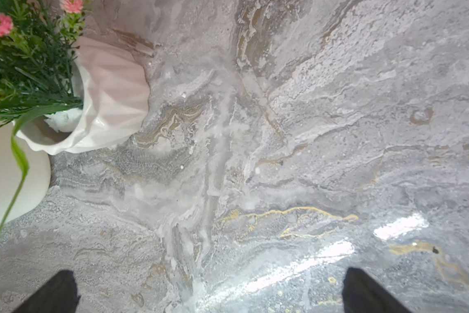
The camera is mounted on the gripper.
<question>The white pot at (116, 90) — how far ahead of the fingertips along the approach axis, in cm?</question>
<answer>14.4</answer>
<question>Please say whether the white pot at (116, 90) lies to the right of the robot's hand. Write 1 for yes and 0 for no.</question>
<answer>0</answer>
